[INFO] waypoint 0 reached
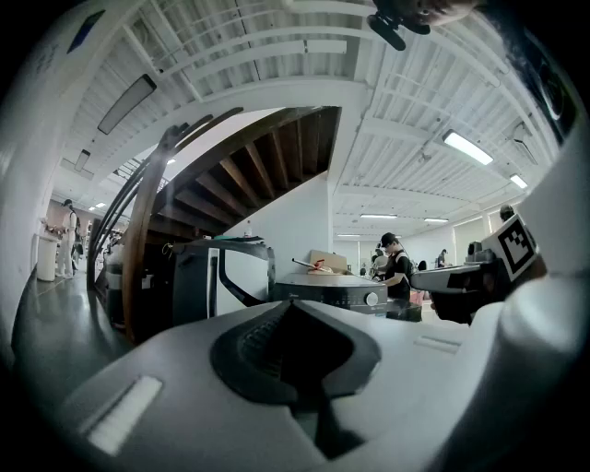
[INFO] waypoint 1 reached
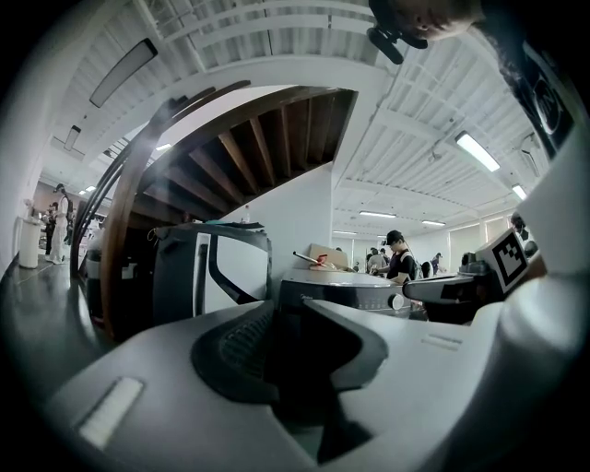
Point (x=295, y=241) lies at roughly 2.0 m from the camera.
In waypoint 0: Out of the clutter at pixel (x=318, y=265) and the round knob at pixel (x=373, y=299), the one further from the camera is the clutter.
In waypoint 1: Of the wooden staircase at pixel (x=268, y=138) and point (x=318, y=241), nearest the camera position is the wooden staircase at pixel (x=268, y=138).
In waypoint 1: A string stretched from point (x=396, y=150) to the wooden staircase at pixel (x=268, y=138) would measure 2.1 m.
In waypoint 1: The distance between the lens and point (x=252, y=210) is 2.0 m.
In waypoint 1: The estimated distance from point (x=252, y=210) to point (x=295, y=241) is 0.8 m.
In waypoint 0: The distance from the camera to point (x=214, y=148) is 1.1 m.
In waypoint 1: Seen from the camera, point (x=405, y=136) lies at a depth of 1.5 m.
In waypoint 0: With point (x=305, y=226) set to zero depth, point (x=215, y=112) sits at -1.2 m.
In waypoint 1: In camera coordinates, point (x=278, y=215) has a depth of 2.1 m.
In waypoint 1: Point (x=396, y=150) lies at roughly 1.8 m from the camera.
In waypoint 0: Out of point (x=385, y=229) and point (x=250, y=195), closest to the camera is point (x=250, y=195).
